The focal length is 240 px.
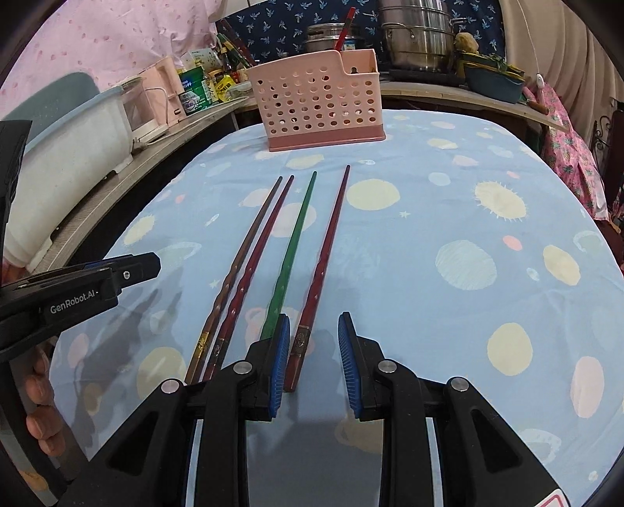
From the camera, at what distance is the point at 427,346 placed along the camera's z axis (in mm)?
120

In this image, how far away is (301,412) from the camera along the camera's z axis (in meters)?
0.110

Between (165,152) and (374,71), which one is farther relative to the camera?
(165,152)

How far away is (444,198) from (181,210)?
31.0 cm

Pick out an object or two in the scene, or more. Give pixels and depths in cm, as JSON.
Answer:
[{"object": "cloth-covered board", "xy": [468, 234], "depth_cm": 16.7}]

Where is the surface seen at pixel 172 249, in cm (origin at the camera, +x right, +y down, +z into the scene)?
(-15.2, -1.4, 23.0)

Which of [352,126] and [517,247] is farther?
[352,126]

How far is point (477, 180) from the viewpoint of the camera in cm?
21.2

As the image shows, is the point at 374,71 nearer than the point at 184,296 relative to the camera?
No

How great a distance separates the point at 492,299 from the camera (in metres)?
0.127

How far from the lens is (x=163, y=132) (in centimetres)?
48.3

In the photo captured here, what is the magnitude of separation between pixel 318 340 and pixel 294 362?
0.063 ft

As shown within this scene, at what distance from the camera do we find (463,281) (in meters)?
0.141

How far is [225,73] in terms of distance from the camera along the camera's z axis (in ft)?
2.561

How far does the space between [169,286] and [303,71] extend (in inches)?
12.13

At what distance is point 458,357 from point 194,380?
0.524 ft

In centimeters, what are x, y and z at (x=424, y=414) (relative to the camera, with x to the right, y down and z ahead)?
(3.1, 4.3, 5.3)

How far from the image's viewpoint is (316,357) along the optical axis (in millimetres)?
130
